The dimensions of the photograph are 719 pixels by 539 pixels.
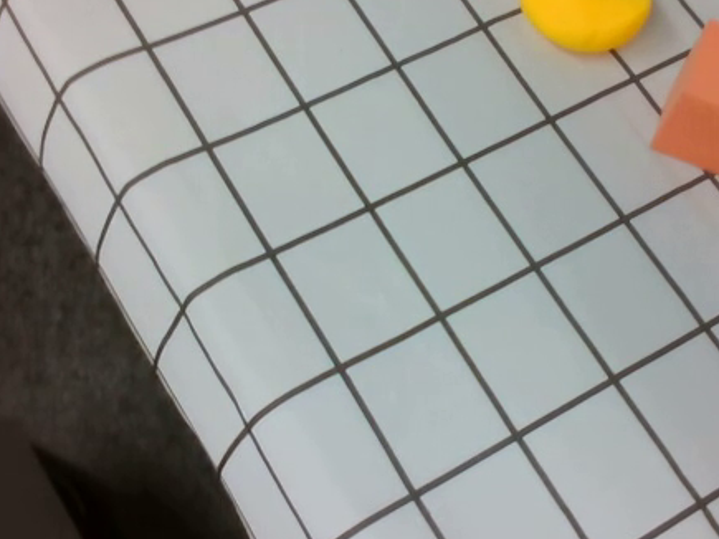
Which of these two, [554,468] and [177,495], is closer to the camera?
[554,468]

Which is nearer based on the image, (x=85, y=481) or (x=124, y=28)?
(x=124, y=28)

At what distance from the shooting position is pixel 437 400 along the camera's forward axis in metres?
0.338

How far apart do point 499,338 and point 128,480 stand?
65.9cm

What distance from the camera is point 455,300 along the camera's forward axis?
1.160 feet

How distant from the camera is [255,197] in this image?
1.197 feet

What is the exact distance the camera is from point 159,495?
0.925 meters

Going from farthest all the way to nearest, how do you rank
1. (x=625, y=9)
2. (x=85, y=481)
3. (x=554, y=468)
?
(x=85, y=481)
(x=625, y=9)
(x=554, y=468)

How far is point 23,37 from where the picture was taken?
0.397 metres

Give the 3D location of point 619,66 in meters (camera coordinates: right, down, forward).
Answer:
(0.103, -0.081, 0.397)

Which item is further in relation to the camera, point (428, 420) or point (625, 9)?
point (625, 9)

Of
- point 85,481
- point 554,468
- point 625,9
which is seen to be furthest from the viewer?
point 85,481

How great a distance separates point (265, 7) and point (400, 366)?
0.156 meters

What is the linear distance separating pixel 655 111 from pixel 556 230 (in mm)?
68

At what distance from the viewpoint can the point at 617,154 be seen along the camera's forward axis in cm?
38.1

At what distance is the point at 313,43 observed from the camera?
0.392 metres

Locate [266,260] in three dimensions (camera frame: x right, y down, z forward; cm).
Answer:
(-3.3, -0.3, 35.6)

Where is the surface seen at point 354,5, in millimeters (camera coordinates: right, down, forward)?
(-2, -105, 400)

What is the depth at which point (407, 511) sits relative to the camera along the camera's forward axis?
32.3cm

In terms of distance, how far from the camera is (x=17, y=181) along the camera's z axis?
1042 mm

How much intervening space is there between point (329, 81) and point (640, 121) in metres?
0.122

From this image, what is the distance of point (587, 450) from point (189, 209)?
0.164 meters

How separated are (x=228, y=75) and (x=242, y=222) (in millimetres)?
62
